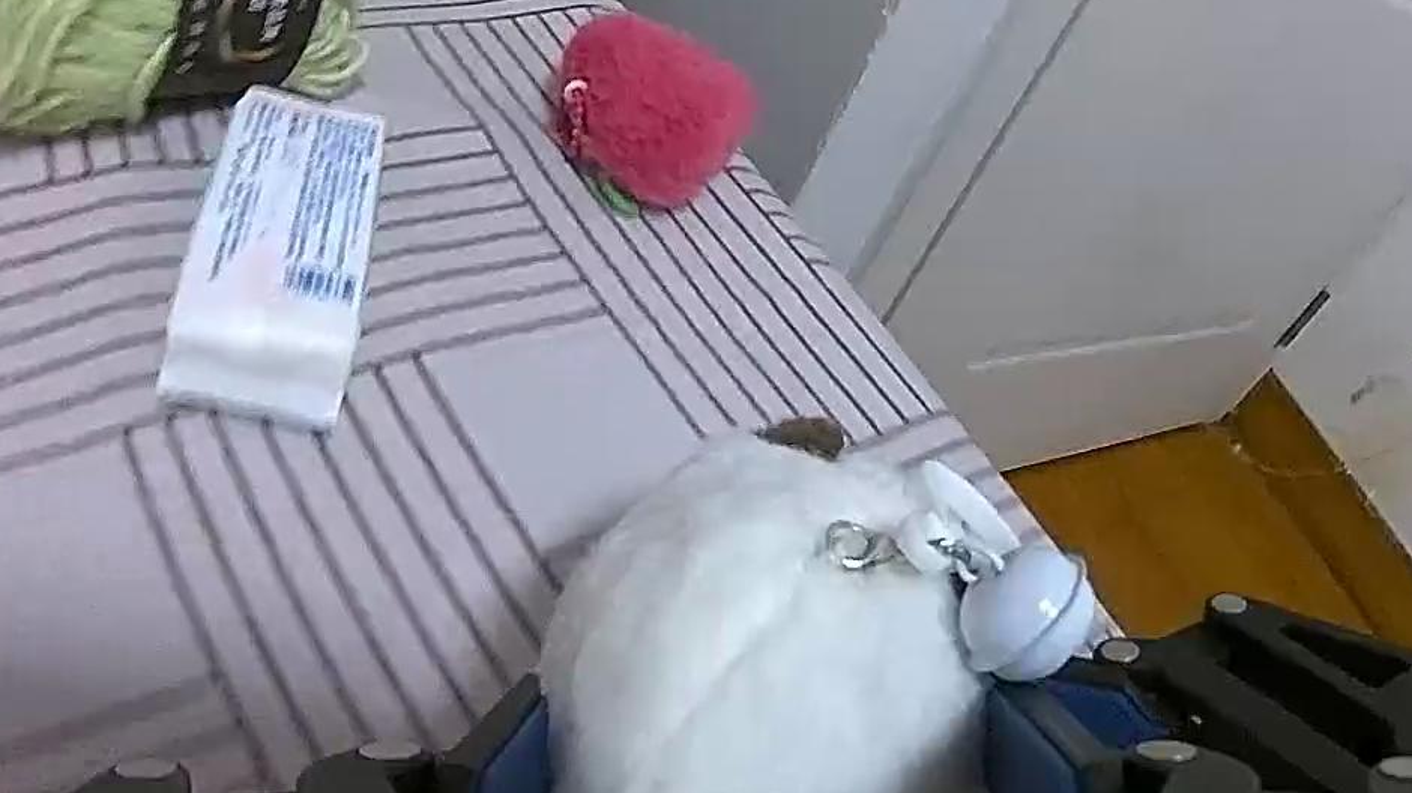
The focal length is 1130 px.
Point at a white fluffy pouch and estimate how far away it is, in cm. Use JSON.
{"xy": [760, 714], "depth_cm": 13.7}
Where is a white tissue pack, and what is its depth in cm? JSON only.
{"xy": [260, 334], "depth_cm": 21.2}
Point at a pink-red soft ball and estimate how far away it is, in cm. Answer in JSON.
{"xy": [661, 110], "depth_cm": 30.2}
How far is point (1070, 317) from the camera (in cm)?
106.4
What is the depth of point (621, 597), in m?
0.149
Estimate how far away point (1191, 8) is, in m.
0.748
